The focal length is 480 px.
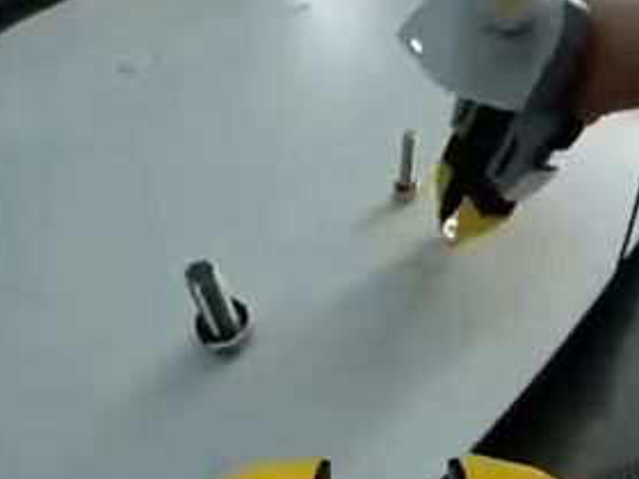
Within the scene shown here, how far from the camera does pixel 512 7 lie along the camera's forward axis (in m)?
0.17

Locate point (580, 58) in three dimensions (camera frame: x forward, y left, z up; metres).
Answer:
(0.201, -0.127, 0.091)

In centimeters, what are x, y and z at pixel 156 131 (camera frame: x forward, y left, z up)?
(47.2, 17.1, 11.1)

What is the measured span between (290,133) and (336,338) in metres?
0.22

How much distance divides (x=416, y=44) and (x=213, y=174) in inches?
9.68

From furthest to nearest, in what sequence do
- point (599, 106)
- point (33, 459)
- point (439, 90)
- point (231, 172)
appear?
point (439, 90), point (231, 172), point (33, 459), point (599, 106)

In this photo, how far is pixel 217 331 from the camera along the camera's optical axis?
11.02 inches

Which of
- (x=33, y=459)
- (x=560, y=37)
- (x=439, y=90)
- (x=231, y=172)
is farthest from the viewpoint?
(x=439, y=90)

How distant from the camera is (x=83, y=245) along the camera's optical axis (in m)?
0.37

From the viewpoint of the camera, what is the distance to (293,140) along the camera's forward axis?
0.44 m

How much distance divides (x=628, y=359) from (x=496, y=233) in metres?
0.14

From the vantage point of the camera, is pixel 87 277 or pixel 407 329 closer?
pixel 407 329

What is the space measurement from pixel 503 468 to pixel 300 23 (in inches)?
25.59

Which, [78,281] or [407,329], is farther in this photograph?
[78,281]

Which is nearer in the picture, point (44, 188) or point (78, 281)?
point (78, 281)

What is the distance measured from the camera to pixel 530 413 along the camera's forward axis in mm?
252

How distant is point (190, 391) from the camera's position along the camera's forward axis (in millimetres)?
278

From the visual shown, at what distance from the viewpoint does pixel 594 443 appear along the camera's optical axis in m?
0.23

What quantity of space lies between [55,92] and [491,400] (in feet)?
2.10

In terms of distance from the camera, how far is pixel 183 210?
385mm

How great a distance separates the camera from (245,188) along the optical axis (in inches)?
15.65

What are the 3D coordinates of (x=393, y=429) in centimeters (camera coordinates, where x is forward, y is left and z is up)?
(25.2, -3.9, -10.6)

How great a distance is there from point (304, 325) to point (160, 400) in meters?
0.10
